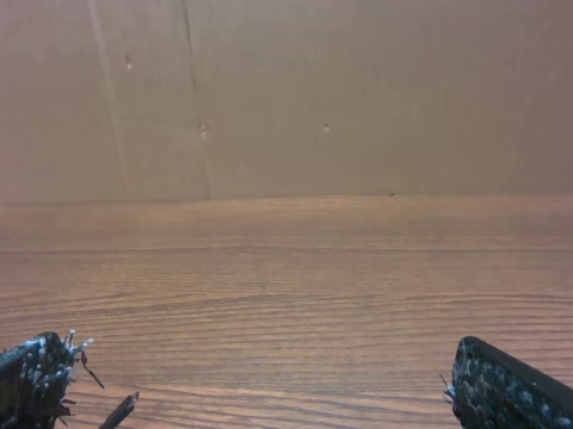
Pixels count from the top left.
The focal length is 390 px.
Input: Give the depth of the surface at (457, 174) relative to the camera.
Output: about 60.8 centimetres
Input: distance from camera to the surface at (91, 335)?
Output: about 36.4 centimetres
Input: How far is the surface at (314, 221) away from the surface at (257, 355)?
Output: about 25.5 centimetres
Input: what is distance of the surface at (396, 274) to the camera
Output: about 42.9 centimetres
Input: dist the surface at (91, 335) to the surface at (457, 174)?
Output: about 54.3 centimetres
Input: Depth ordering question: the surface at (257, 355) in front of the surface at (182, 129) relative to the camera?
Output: yes
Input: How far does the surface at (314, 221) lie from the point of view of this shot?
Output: about 55.4 centimetres
